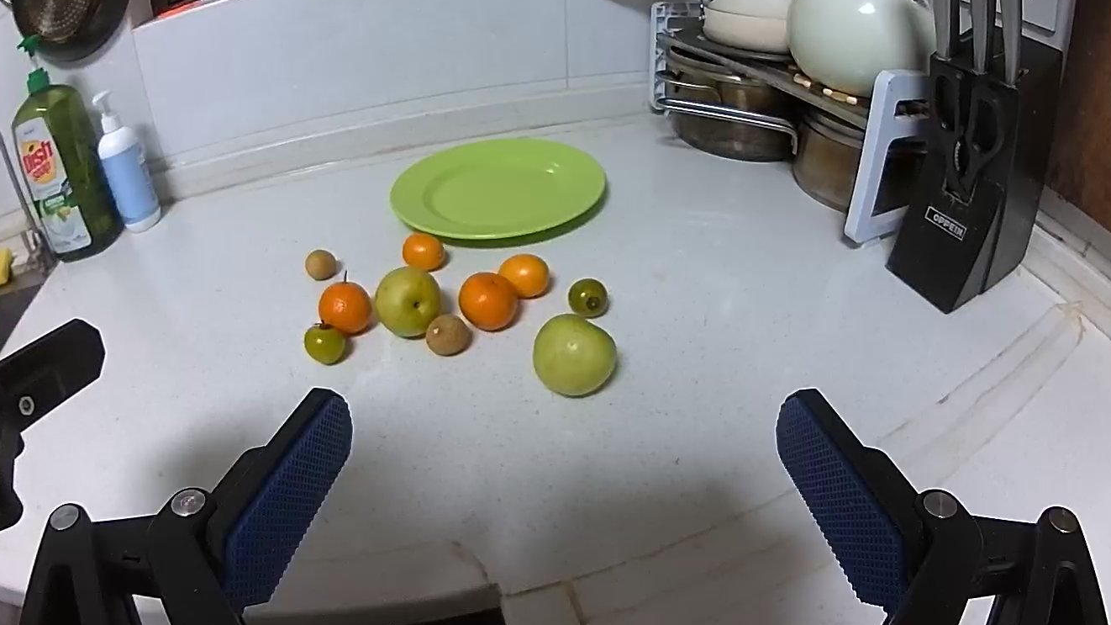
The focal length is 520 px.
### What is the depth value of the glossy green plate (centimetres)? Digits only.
54.0

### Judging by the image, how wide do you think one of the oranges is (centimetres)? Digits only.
4.2

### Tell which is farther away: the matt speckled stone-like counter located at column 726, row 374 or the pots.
pots

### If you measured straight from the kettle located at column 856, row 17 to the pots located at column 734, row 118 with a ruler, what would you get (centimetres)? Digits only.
19.5

